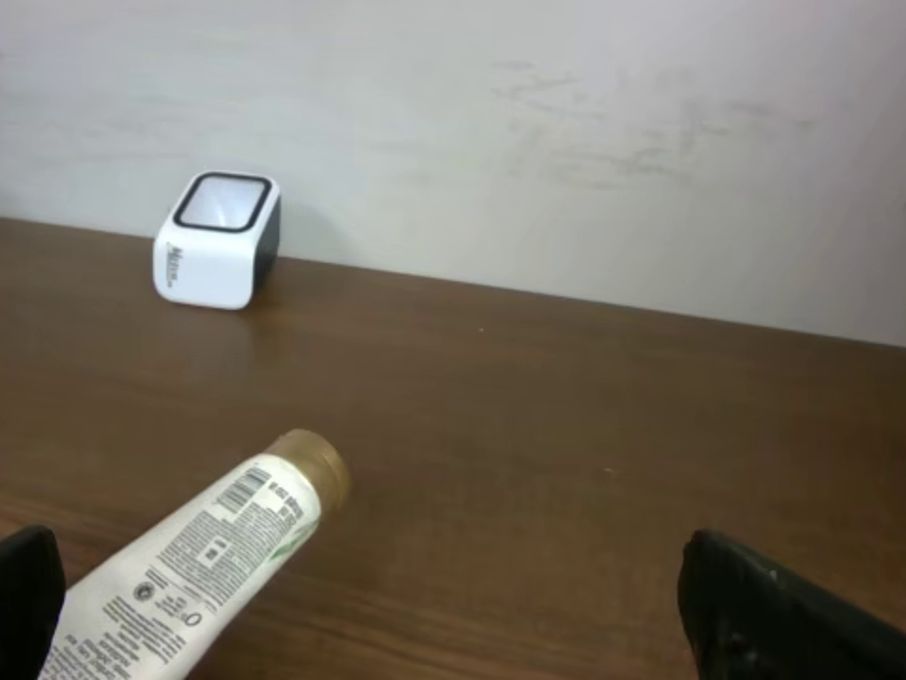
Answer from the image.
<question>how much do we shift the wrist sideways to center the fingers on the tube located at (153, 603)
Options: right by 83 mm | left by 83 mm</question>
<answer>left by 83 mm</answer>
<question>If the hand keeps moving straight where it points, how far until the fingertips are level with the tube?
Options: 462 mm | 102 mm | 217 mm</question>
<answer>102 mm</answer>
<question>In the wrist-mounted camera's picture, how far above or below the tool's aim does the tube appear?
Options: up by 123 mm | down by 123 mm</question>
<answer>down by 123 mm</answer>
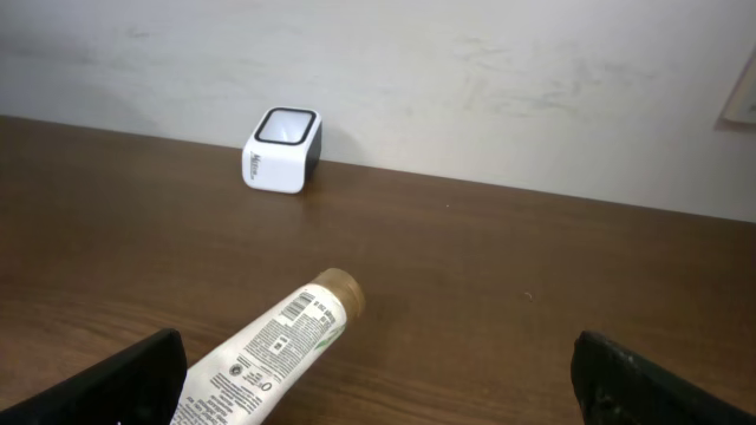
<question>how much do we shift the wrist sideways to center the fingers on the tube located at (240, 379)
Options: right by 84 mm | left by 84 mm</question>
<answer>left by 84 mm</answer>
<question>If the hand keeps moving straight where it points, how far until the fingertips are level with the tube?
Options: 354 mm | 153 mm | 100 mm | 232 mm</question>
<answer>100 mm</answer>
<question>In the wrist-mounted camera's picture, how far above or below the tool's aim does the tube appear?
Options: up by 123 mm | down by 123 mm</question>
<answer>down by 123 mm</answer>
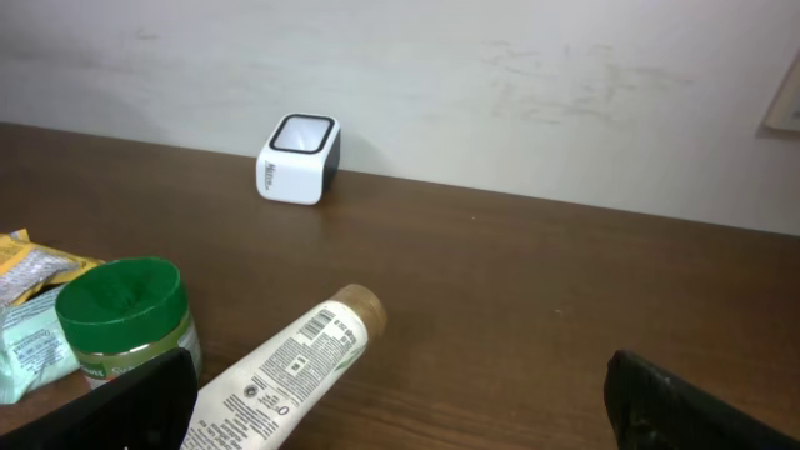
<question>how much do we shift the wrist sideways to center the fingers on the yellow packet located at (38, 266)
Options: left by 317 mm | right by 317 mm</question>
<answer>left by 317 mm</answer>
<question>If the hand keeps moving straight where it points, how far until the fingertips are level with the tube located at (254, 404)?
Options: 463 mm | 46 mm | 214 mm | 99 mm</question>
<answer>99 mm</answer>
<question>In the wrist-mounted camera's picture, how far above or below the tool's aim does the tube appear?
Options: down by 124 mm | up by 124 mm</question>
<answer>down by 124 mm</answer>
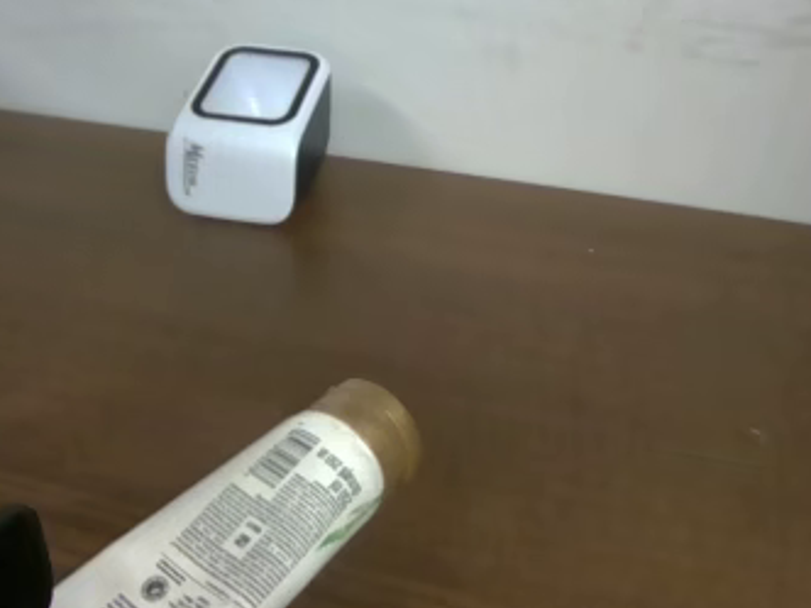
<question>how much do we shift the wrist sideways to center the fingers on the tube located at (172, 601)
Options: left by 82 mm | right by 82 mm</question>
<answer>left by 82 mm</answer>
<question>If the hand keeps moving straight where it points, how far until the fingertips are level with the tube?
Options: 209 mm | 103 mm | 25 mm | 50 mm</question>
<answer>103 mm</answer>
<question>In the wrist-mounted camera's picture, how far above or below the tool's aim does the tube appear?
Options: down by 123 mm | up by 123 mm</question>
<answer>down by 123 mm</answer>
